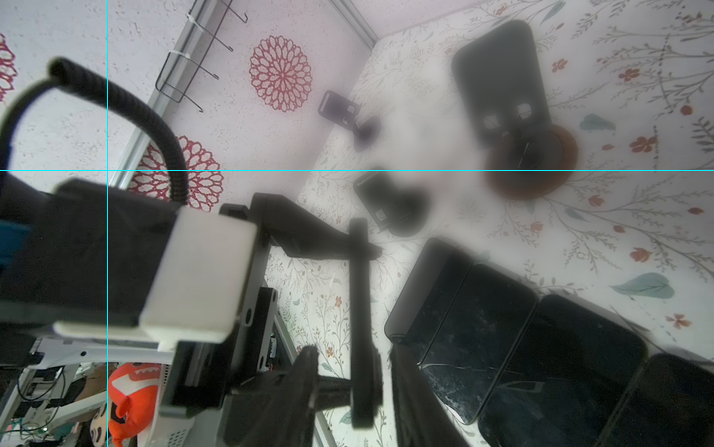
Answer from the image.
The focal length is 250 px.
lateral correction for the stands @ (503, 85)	Right.
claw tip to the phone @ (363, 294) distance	1 in.
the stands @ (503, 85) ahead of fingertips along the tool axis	8 in.
